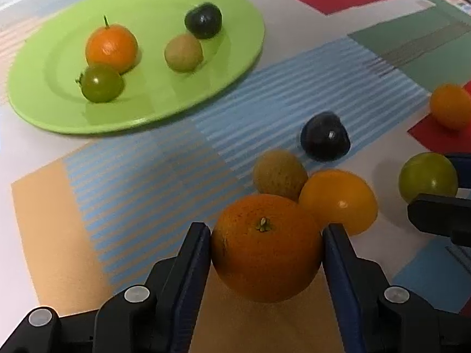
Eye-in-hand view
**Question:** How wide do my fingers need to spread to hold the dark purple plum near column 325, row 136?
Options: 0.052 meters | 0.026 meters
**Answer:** 0.026 meters

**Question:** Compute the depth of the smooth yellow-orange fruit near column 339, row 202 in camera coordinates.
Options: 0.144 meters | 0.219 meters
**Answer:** 0.144 meters

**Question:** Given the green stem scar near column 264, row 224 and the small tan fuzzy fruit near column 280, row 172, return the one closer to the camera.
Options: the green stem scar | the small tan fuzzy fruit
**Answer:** the green stem scar

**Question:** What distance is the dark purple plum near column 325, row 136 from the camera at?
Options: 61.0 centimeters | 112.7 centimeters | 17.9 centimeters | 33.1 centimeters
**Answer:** 17.9 centimeters

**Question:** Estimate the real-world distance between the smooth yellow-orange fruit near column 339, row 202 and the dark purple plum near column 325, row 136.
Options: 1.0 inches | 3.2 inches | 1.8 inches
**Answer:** 1.8 inches

